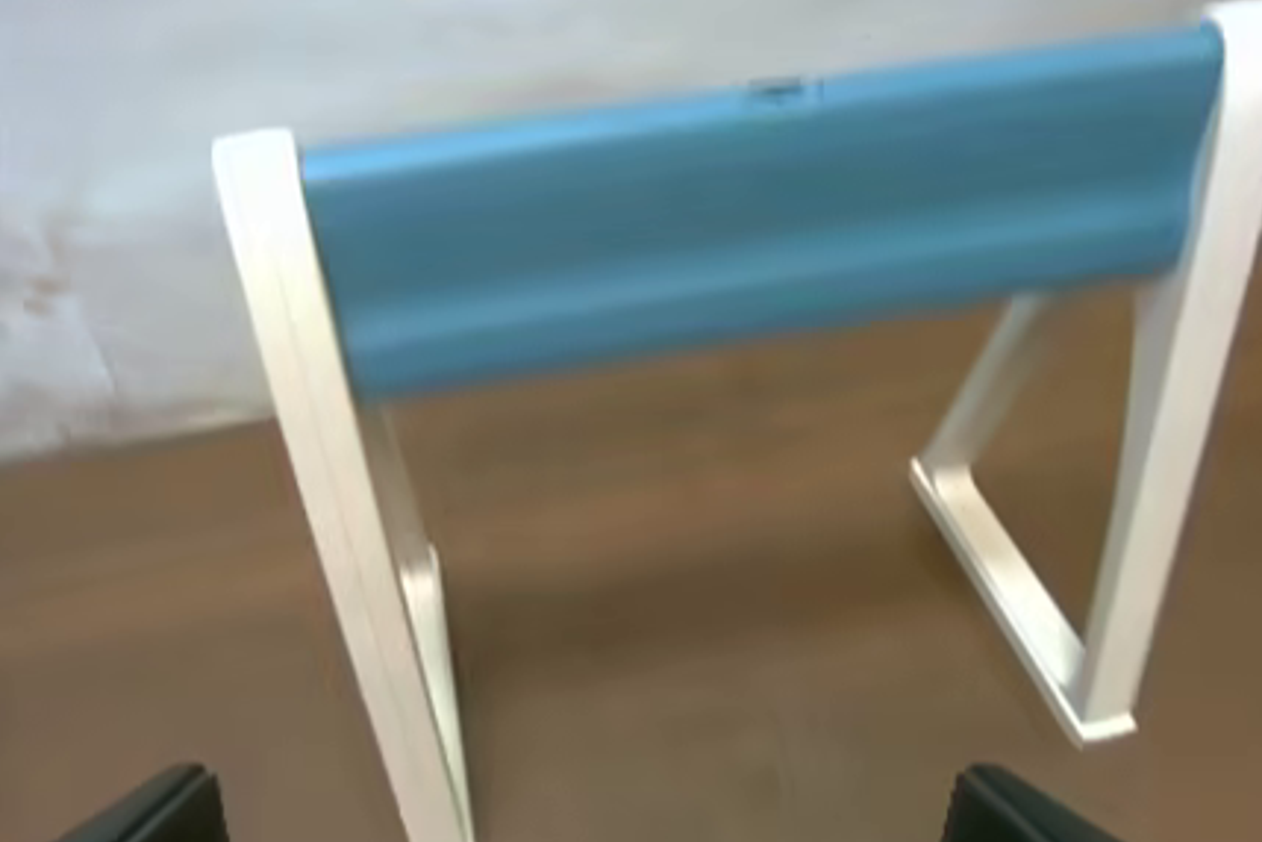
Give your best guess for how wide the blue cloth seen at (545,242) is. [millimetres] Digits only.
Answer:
70
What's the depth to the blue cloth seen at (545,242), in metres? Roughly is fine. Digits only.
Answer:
0.26
